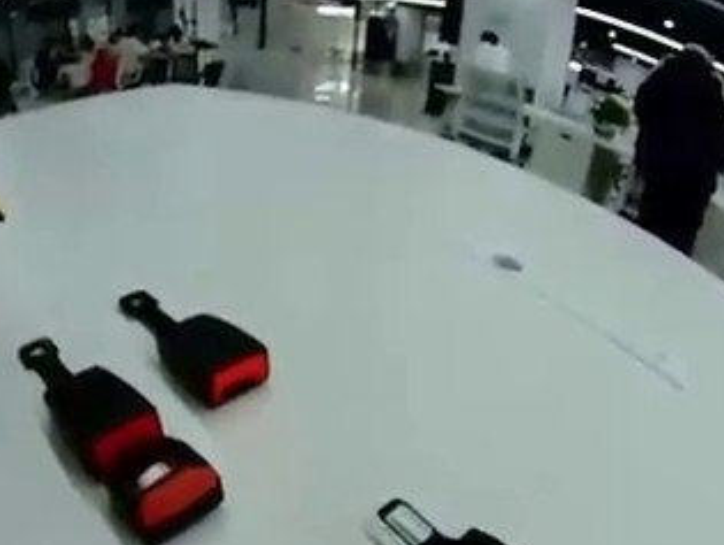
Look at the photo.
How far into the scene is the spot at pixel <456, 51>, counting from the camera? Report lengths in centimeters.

482.1

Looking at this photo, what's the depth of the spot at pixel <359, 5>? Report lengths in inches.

195.3

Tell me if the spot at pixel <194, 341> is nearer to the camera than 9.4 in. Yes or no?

no

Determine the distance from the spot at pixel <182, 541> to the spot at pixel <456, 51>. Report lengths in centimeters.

538.9

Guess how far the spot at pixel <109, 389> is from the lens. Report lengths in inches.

9.8

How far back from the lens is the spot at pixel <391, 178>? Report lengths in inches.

31.9

